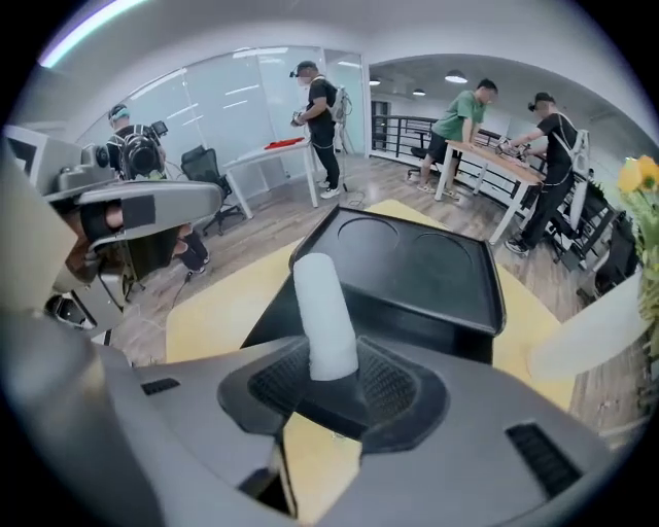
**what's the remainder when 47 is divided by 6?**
It's 5

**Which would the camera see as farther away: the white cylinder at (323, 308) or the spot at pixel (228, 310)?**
The spot at pixel (228, 310).

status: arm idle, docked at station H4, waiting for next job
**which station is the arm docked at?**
The arm is docked at station H4.

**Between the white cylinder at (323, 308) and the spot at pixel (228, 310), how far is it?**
roughly 20.4 cm

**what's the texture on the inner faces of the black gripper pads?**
Fine raised grid or dotted texture

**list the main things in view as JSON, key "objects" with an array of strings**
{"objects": ["gripper", "white cylindrical object", "black tray", "yellow table", "people", "office chairs", "work tables", "yellow flowers", "ceiling lights"]}

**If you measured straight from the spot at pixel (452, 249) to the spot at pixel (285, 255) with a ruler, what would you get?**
I'd say 27.3 cm.

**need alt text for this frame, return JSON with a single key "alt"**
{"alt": "Fisheye view from a gripper holding a white cylindrical object near a black tray on a yellow table, with people working in an office behind"}

